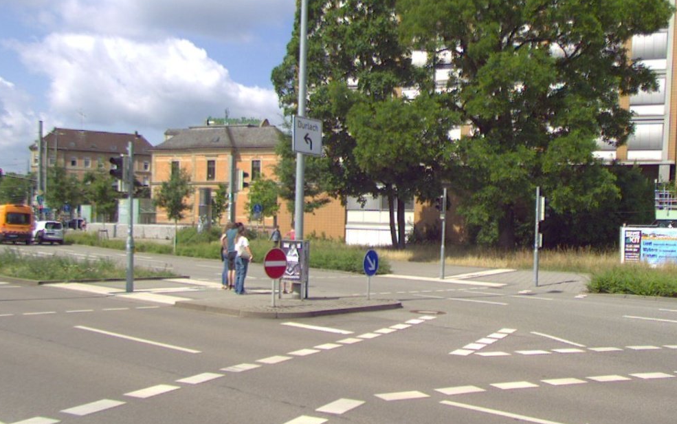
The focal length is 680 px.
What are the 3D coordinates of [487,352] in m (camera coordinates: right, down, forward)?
(2.00, 1.80, 8.96)

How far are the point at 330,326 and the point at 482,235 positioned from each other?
34.8m

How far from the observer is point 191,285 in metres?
18.0

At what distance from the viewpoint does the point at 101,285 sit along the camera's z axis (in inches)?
680

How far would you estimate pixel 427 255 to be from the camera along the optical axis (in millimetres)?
36094

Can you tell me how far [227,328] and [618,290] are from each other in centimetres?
1542

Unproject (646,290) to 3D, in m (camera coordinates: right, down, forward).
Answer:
(9.73, 2.38, 20.95)

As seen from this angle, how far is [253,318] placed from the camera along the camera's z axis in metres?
12.0

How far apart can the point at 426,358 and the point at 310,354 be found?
4.73 ft

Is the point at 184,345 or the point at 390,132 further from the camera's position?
the point at 390,132

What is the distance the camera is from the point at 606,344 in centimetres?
1007

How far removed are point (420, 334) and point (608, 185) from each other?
2532cm

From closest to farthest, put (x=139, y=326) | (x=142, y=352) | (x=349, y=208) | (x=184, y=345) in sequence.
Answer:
(x=142, y=352), (x=184, y=345), (x=139, y=326), (x=349, y=208)

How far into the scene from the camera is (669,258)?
2774 cm

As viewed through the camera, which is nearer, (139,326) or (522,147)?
(139,326)

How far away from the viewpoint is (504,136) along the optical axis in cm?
3434

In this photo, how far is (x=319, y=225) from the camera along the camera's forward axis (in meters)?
54.4

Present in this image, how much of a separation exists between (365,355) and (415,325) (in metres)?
3.46

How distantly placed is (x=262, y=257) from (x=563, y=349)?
5868 millimetres

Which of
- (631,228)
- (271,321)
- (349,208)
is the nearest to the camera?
(271,321)

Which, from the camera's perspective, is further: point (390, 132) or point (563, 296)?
point (390, 132)

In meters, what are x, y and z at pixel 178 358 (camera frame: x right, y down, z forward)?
(-1.79, 1.59, 7.70)

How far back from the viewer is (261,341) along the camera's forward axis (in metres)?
9.28
